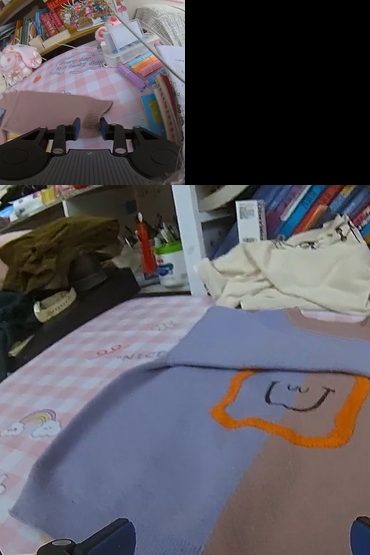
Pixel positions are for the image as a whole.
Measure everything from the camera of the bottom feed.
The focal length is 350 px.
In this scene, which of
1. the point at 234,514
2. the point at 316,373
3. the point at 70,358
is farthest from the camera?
the point at 70,358

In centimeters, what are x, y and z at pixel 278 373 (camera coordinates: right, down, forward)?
(10.0, 0.3, 37.1)

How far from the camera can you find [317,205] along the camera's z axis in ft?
1.928

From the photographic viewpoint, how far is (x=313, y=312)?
20.83 inches

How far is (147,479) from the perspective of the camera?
27.1cm

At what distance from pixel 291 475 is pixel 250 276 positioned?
1.462ft

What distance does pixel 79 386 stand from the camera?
1.528 ft

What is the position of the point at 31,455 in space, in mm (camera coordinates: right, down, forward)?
(-168, 84, 349)

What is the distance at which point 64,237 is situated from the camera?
72.4 cm

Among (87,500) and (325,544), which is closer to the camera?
(325,544)

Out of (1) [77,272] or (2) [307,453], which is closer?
(2) [307,453]

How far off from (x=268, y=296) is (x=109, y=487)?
1.380 feet

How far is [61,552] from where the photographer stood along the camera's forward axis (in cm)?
8.4

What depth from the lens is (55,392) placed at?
46.7 cm

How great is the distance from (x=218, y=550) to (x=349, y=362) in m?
0.248

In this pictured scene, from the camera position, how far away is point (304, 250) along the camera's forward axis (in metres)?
0.577

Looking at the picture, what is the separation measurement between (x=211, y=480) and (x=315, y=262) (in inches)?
17.78
